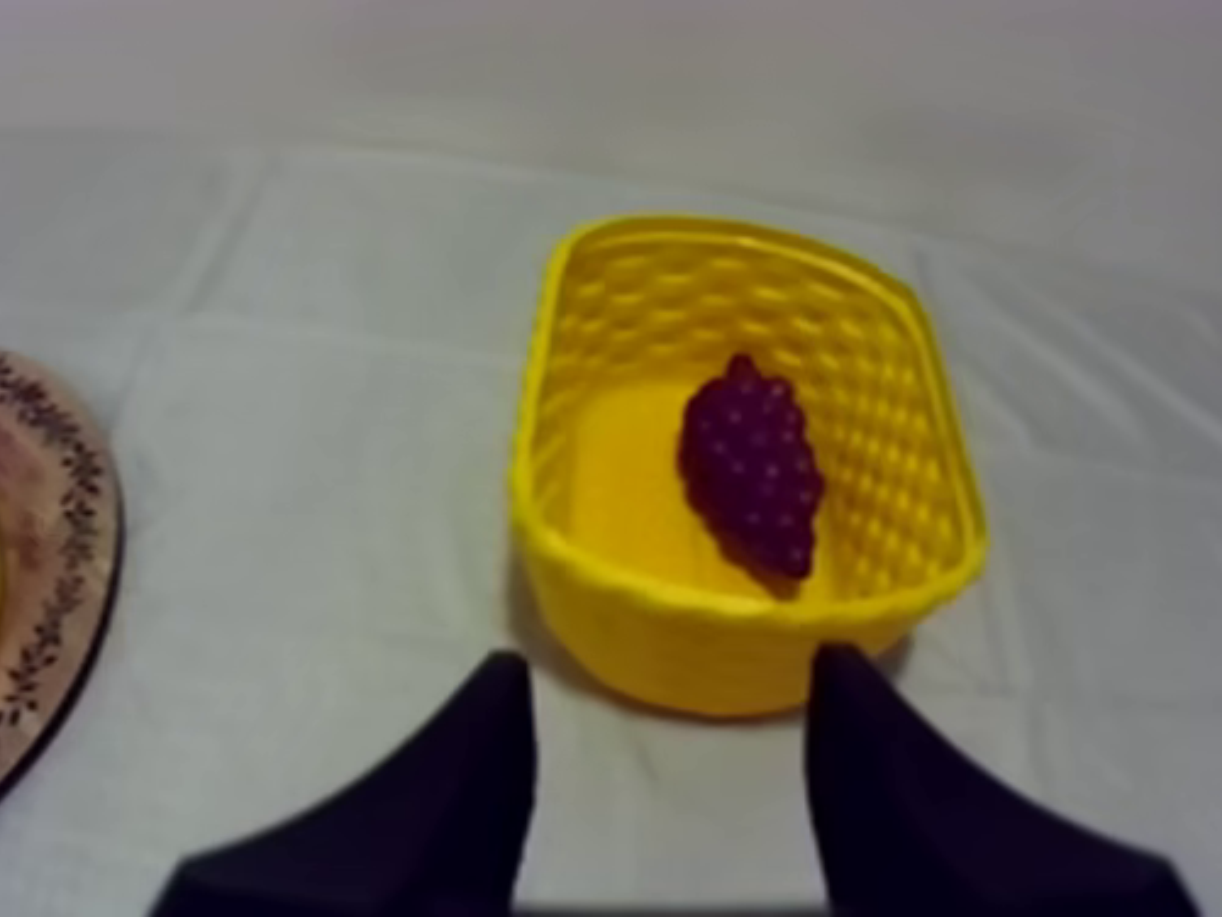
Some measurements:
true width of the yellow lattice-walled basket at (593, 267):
0.181 m
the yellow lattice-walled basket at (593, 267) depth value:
0.428 m
